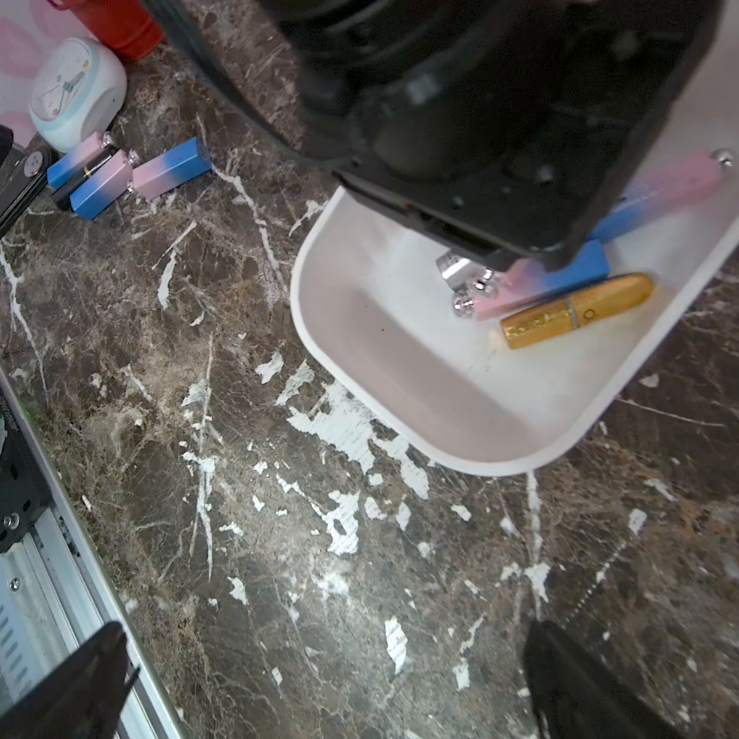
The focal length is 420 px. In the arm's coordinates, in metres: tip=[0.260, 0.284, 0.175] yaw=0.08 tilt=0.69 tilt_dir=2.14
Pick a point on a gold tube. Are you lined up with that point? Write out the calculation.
Gold tube: at (553, 319)
Where the gripper would land, going straight down: (428, 496)
Offset right in the image: about 0.072 m
Offset up in the image: about 0.093 m
Image right, in the arm's axes = (cos(yaw), sin(yaw)) = (cos(0.08), sin(0.08)) = (0.997, 0.080)
Image up, in the arm's axes = (-sin(yaw), cos(yaw)) = (-0.080, 0.997)
Move = offset right * image right + offset up * image up = 0.072 * (0.997, 0.080) + 0.093 * (-0.080, 0.997) = (0.064, 0.098) m
Goal = tip + move = (0.260, 0.284) + (0.064, 0.098) = (0.324, 0.382) m
Length of the move = sqrt(0.064^2 + 0.098^2) = 0.117 m
Lined up (within 0.02 m)? 0.117 >= 0.02, so no
